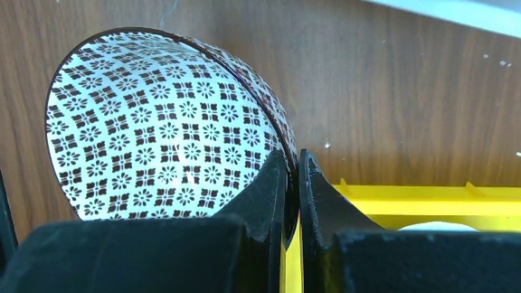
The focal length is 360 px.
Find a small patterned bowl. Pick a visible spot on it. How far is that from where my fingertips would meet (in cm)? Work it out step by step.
Where the fingertips would meet: at (293, 158), depth ≈ 14.9 cm
Small patterned bowl: at (164, 124), depth ≈ 17.6 cm
Ahead = object depth - fingertip depth = 17.6 - 14.9 = 2.7 cm
Right of the fingertips ≈ -6.4 cm
Down from the fingertips ≈ -1.4 cm
Total distance = sqrt(ahead^2 + right^2 + down^2) = sqrt(2.7^2 + (-6.4)^2 + (-1.4)^2) = 7.1 cm
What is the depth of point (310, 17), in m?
0.30
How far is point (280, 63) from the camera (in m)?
0.31
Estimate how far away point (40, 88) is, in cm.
28.9
